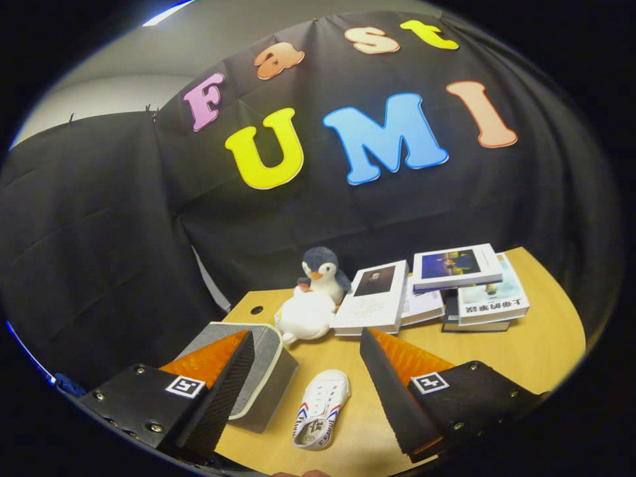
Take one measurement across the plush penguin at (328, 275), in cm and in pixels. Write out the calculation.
True span ~ 13.9 cm
Edges: (304, 269), (349, 280)
Span in pixels = sqrt((349 - 304)**2 + (280 - 269)**2) = 46 px
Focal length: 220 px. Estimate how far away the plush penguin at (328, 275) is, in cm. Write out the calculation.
Distance = focal length * true span / span in pixels = 220 * 13.9 / 46 = 66.5 cm
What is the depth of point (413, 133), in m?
0.557
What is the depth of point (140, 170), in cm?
88.8
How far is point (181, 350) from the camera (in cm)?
89.8
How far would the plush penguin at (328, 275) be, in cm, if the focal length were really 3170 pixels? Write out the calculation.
Distance = focal length * true span / span in pixels = 3170 * 13.9 / 46 = 957.9 cm
